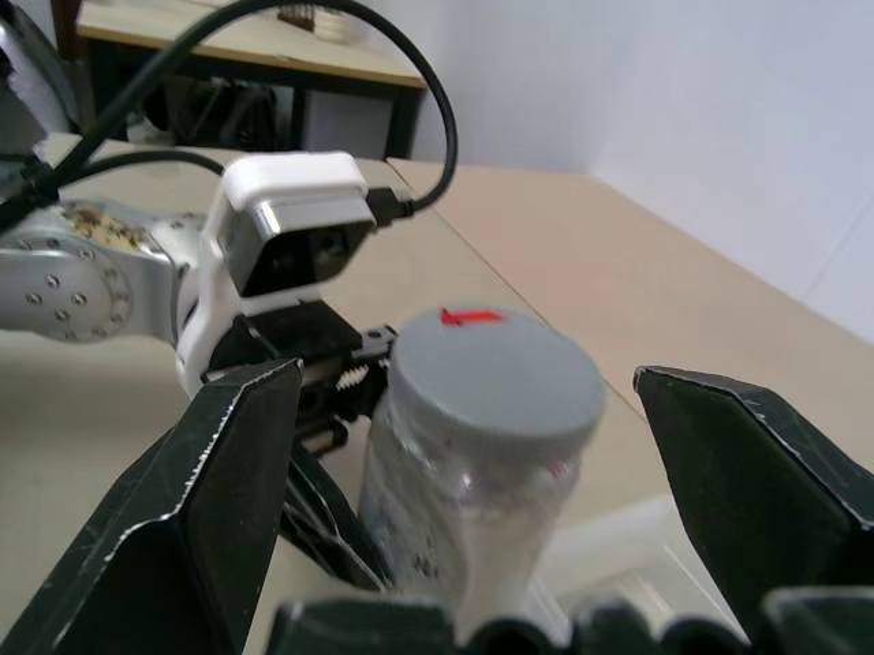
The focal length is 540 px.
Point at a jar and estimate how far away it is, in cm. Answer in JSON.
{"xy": [486, 416], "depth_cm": 11.1}
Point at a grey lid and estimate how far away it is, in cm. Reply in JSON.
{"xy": [499, 385], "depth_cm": 11.9}
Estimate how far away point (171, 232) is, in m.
0.235
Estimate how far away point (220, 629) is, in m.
0.064
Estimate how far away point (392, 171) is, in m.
0.760
